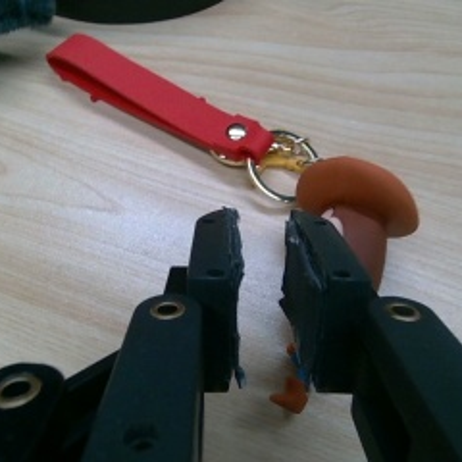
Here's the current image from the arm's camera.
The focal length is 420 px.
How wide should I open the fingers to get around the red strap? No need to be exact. It's about 0.02m across.
